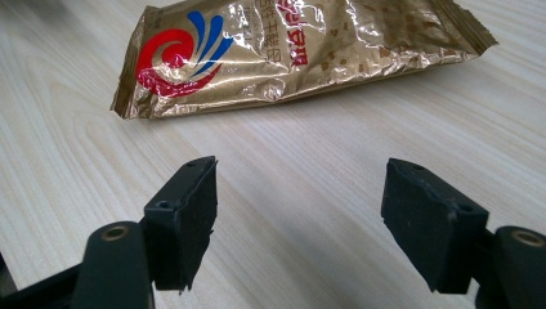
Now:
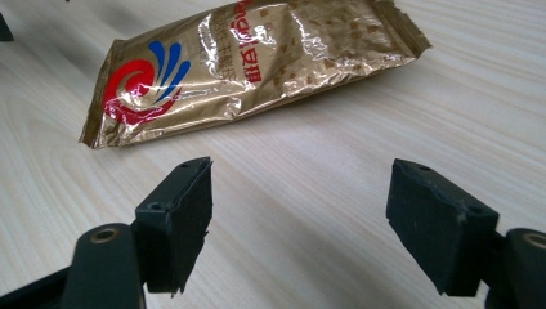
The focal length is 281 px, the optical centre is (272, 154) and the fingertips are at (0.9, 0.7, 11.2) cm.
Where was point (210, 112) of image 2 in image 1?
[250, 92]
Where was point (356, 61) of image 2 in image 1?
[413, 52]
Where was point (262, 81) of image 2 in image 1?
[308, 65]
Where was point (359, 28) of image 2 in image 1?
[415, 22]
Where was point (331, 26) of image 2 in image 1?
[387, 14]
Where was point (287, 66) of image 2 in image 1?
[338, 51]
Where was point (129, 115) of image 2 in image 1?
[163, 86]
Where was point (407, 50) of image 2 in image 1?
[468, 47]
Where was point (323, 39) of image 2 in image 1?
[379, 26]
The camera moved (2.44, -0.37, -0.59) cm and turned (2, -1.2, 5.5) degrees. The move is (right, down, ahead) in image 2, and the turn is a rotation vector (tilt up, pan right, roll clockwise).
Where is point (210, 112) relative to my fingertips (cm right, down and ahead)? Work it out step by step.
In image 1: (250, 92)
Lens distortion: small
With the camera's turn undone = (250, 92) rotated by (-2, 1.2, -5.5) degrees = (251, 104)
Parallax in x = 251 - 210 = 41 px
Pixels from centre = 251 - 272 = -21 px
Depth = (focal length · move right - pixels from centre · move ahead) / parallax = (281 · 2.44 - (-21) · (-0.59)) / 41 = (685.64 - 12.39) / 41 = 673.25 / 41 = 16.4 cm
Right of the camera = (x - centre x) · depth / focal length = (210 - 272) · 16.4 / 281 = -3.6 cm
Down from the camera = (y - centre y) · depth / focal length = (112 - 154) · 16.4 / 281 = -2.5 cm
From the fingertips = (right, down, depth) - fingertips = (-3.6, -2.5, 16.4) - (0.9, 0.7, 11.2) = (-4.5, -3.2, 5.2) cm
Is that point where the fingertips would close? no
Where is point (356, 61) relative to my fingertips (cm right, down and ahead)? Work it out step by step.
In image 1: (413, 52)
Lens distortion: small
With the camera's turn undone = (413, 52) rotated by (-2, 1.2, -5.5) degrees = (409, 49)
Parallax in x = 409 - 356 = 53 px
Pixels from centre = 409 - 272 = 137 px
Depth = (focal length · move right - pixels from centre · move ahead) / parallax = (281 · 2.44 - 137 · (-0.59)) / 53 = (685.64 - (-80.83)) / 53 = 766.47 / 53 = 14.5 cm
Right of the camera = (x - centre x) · depth / focal length = (356 - 272) · 14.5 / 281 = 4.3 cm
Down from the camera = (y - centre y) · depth / focal length = (61 - 154) · 14.5 / 281 = -4.8 cm
From the fingertips = (right, down, depth) - fingertips = (4.3, -4.8, 14.5) - (0.9, 0.7, 11.2) = (3.4, -5.5, 3.3) cm
Is that point where the fingertips would close? no
